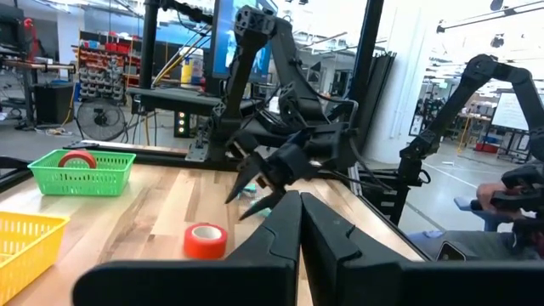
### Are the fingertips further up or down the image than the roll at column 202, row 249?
The fingertips are further up in the image.

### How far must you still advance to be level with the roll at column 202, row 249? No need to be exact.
Approx. 20 cm.

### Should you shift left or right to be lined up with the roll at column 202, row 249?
Going by the photo, left.

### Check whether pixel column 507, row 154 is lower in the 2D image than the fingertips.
No.

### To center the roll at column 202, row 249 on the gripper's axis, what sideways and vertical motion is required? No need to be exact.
Move 11 cm to the left and 19 cm down.

